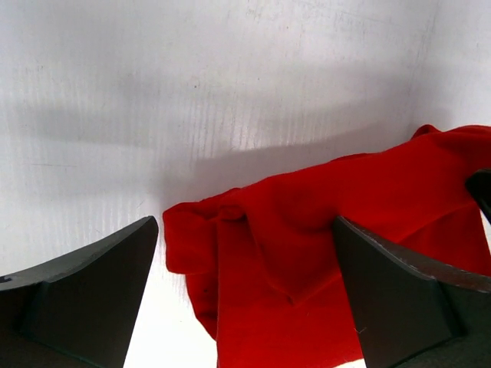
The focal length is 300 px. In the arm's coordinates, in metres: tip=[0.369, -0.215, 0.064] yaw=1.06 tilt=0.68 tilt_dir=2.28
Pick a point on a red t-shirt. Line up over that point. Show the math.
Red t-shirt: at (399, 185)
Going straight down, the gripper lands at: (240, 219)
Error right in the image ≈ 0.083 m
Error up in the image ≈ 0.016 m
Image right, in the arm's axes = (cos(yaw), sin(yaw)) = (cos(1.06), sin(1.06)) = (0.489, 0.872)
Image up, in the arm's axes = (-sin(yaw), cos(yaw)) = (-0.872, 0.489)
Move = error right · image right + error up · image up = 0.083 · (0.489, 0.872) + 0.016 · (-0.872, 0.489) = (0.027, 0.080) m
Goal = tip + move = (0.369, -0.215) + (0.027, 0.080) = (0.396, -0.135) m
Distance to move = √(0.027² + 0.080²) = 0.084 m
Lined up before the move (within 0.02 m)? 0.084 ≥ 0.02, so no
